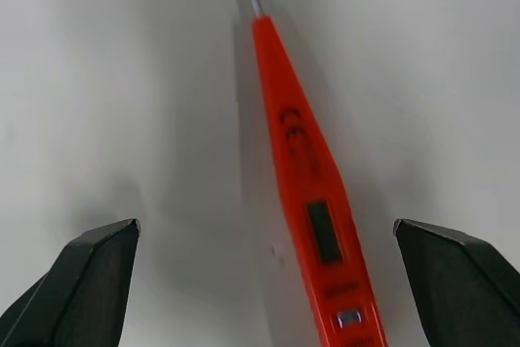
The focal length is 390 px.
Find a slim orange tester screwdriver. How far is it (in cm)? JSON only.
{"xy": [316, 213], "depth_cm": 9.8}
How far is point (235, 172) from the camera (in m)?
0.101
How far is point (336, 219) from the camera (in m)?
0.098
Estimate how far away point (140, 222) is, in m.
0.103
